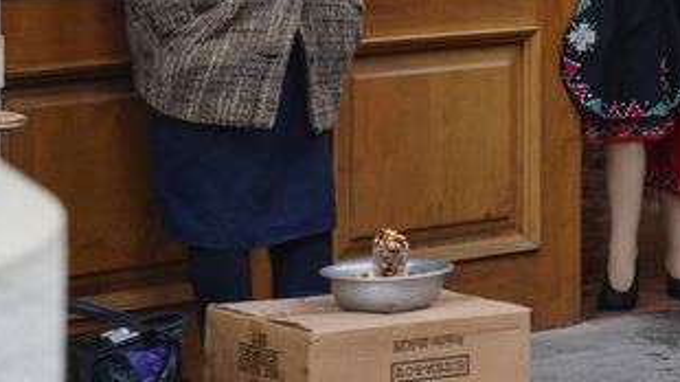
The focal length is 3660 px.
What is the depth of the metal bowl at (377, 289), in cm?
699.2
